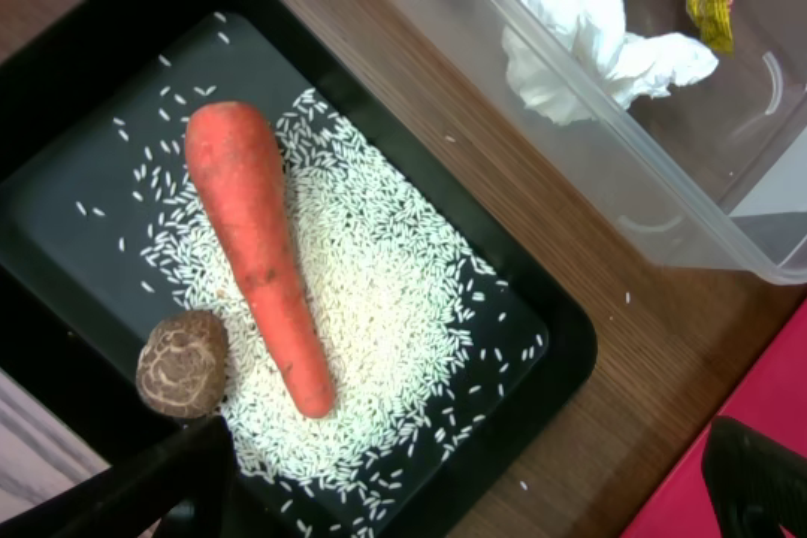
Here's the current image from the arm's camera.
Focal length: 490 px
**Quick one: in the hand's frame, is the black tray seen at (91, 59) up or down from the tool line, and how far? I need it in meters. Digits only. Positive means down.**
-0.063

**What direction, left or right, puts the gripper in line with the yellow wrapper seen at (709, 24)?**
right

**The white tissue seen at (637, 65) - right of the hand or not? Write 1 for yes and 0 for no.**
1

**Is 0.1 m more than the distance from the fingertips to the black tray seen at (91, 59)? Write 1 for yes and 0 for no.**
0

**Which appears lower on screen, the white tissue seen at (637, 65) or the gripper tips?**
the gripper tips

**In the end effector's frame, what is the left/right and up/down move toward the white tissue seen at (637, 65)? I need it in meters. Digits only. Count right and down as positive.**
[0.081, -0.059]

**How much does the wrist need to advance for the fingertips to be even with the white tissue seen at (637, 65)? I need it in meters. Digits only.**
0.188

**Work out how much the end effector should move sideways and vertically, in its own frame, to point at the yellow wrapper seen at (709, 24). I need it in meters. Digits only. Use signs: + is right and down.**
[0.127, -0.077]

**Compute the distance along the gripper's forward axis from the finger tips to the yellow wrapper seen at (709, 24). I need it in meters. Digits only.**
0.220

